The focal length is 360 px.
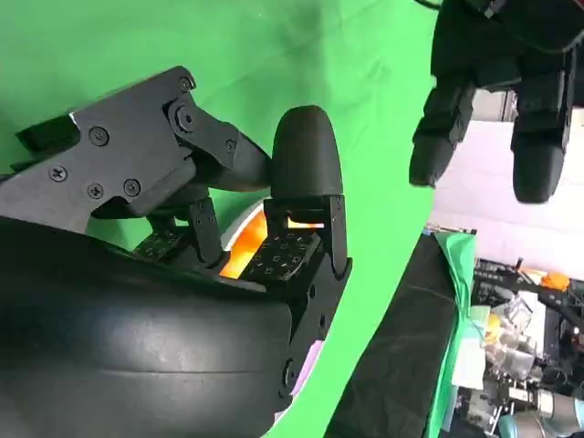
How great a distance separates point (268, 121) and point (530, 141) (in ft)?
0.567

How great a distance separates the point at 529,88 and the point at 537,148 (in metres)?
0.037

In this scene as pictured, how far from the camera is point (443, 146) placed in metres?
0.231

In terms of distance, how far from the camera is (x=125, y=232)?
178mm

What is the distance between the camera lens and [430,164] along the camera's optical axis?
0.231 metres

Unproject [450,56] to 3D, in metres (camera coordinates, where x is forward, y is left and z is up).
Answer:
(0.231, -0.103, 0.109)

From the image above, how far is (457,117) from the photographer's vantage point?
230mm

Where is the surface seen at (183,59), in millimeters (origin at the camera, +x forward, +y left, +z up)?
(192, 58, 88)

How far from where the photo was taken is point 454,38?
8.91 inches

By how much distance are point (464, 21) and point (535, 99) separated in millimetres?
65

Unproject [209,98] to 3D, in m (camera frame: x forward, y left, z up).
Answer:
(0.211, 0.049, 0.074)

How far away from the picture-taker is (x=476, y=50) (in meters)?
0.219

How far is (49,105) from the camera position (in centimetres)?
14.2

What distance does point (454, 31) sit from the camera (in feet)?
0.739

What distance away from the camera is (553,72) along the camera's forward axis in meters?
0.209
